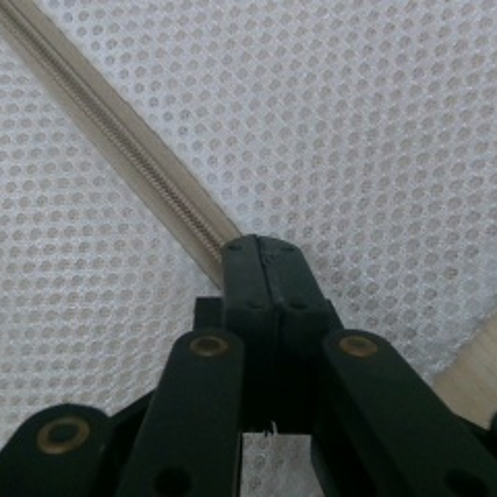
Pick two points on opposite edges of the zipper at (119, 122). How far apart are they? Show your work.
Real size ~ 1.4 cm
Edges: (95, 144), (133, 111)
Size in the image = sqrt((133 - 95)**2 + (144 - 111)**2) = 50 px
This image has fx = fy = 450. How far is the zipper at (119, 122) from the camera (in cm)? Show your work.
Depth = focal length * real size / size in the image = 450 * 1.4 / 50 = 12.6 cm
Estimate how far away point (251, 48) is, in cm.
12.0
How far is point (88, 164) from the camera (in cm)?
12.6
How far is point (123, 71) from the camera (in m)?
0.126
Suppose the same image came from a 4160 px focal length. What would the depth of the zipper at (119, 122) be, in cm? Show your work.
Depth = focal length * real size / size in the image = 4160 * 1.4 / 50 = 116.5 cm
